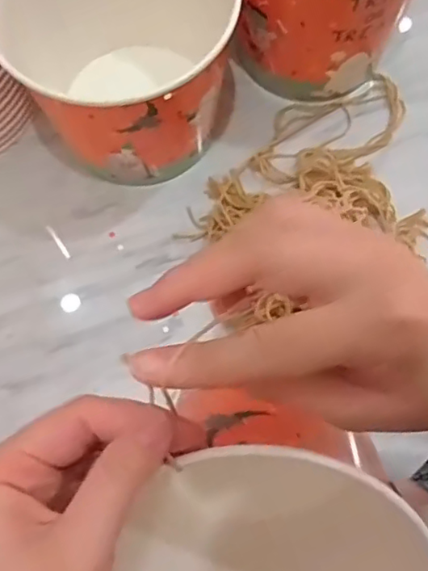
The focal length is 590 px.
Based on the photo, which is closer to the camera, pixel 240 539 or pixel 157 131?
pixel 240 539

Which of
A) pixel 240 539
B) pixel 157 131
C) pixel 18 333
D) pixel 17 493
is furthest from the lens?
pixel 18 333

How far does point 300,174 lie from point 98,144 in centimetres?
15.8

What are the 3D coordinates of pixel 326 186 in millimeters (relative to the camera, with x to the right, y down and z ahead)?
(89, -77, 470)

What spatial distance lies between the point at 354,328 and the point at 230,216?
0.267 m

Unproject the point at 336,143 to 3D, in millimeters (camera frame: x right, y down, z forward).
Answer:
(101, -116, 493)

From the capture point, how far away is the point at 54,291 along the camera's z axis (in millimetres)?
460

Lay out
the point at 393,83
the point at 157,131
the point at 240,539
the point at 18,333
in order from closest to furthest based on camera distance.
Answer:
1. the point at 240,539
2. the point at 157,131
3. the point at 18,333
4. the point at 393,83

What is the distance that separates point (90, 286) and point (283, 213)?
276mm

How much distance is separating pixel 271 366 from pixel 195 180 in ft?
1.017

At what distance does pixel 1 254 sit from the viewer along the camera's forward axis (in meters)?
0.472

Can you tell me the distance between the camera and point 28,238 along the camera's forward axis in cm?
47.7

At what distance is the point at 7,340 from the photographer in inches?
17.73

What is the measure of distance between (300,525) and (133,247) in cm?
24.5

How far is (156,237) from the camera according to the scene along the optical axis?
478mm

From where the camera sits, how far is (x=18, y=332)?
45.2 cm

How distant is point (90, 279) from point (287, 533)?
23.9 centimetres

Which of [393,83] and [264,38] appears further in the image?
[393,83]

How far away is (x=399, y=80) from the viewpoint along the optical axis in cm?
51.4

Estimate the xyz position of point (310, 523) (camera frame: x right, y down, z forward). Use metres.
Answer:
(0.063, 0.156, 0.373)

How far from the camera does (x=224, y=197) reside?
47.3cm

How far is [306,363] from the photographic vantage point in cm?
20.3
